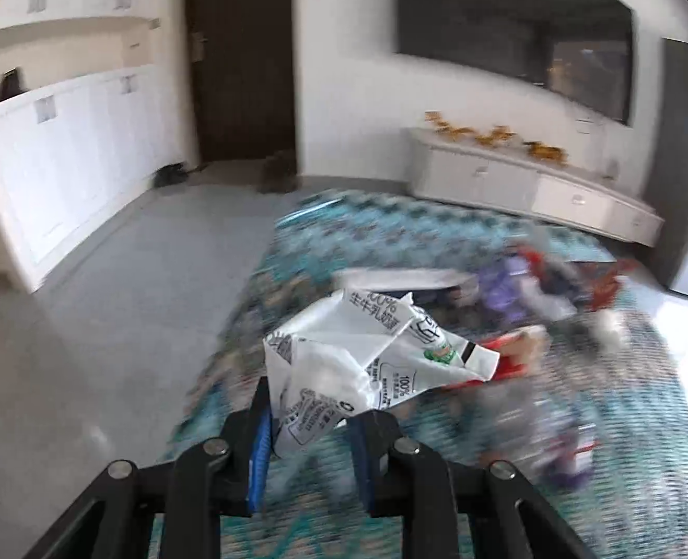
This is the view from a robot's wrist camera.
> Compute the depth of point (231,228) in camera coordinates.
Approx. 1517 millimetres
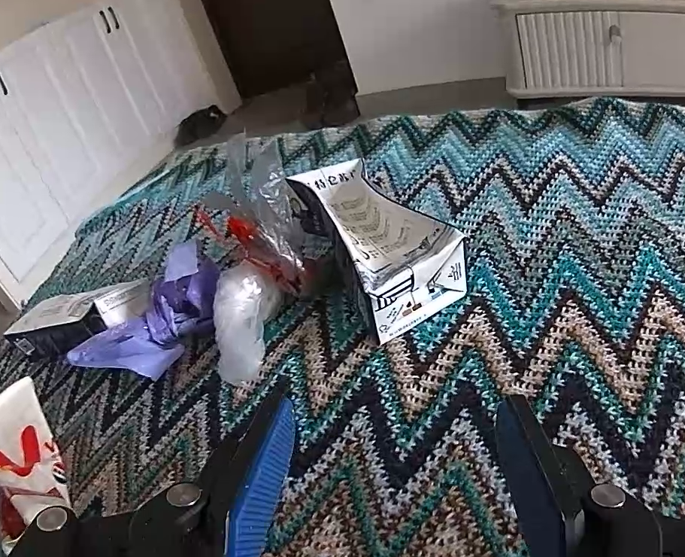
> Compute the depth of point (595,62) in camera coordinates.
Approx. 1060 millimetres
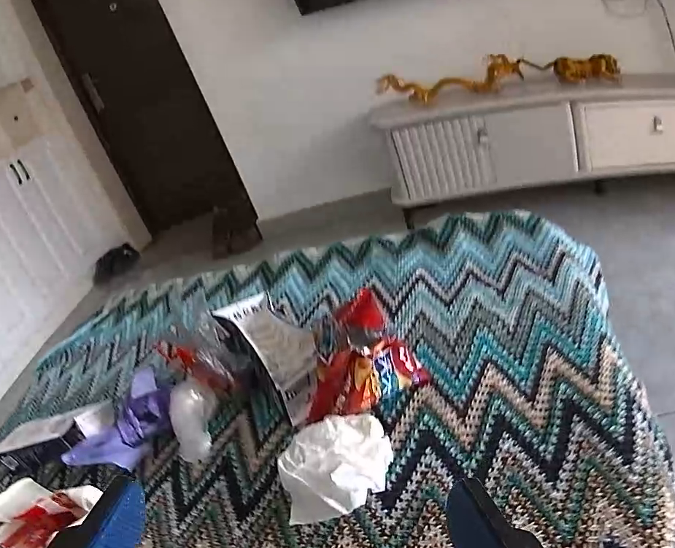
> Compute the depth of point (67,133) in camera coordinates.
Approx. 2230 millimetres
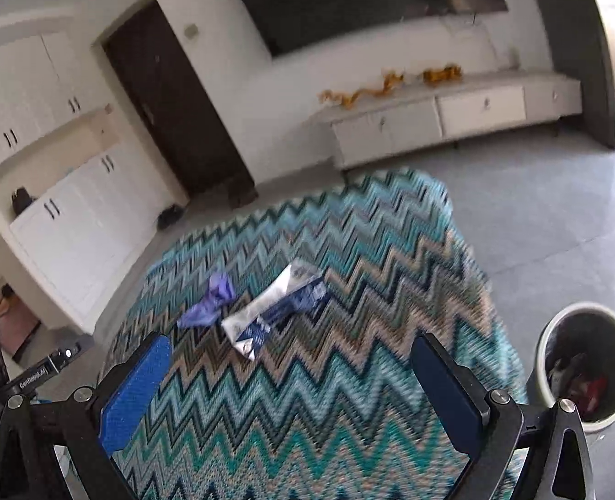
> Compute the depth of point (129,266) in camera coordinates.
Approx. 2020 millimetres
